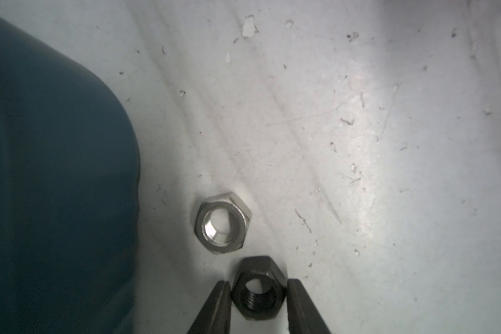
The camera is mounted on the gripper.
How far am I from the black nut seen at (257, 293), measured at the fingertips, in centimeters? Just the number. 0.6
